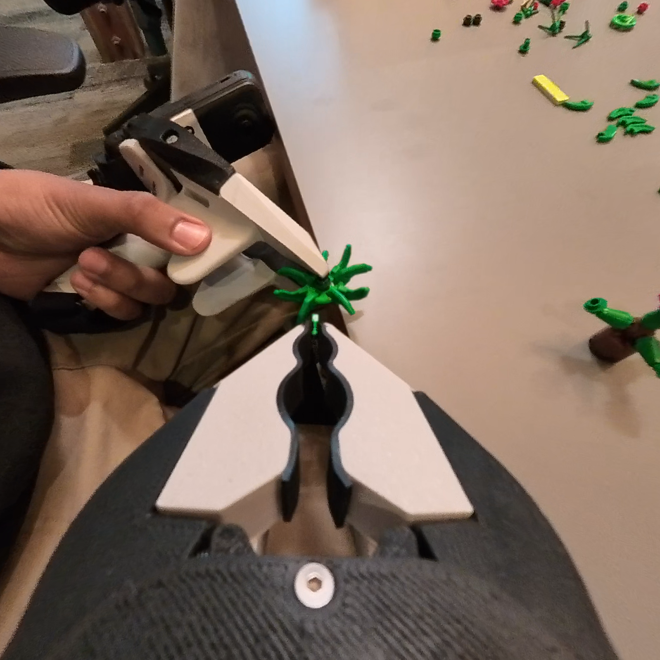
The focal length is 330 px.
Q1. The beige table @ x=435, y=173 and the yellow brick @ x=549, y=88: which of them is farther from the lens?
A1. It's the yellow brick.

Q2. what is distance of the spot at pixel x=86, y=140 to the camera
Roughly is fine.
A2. Close to 129cm.

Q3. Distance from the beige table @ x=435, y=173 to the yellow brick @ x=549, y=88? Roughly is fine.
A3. Close to 12cm.

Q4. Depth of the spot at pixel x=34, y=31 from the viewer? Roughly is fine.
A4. Approximately 30cm.

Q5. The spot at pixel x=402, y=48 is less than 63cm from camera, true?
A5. Yes

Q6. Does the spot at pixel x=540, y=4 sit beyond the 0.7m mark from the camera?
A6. No

